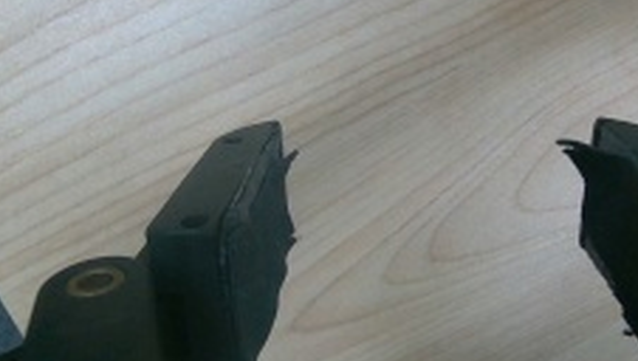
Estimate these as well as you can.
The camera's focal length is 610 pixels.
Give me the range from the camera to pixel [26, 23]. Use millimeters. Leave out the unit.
185
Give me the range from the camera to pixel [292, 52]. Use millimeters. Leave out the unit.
180
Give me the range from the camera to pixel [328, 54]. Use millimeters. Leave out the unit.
179
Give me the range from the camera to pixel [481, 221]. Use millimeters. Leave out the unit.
179
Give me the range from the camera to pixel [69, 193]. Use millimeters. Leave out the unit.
187
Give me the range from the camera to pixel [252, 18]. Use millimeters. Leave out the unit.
180
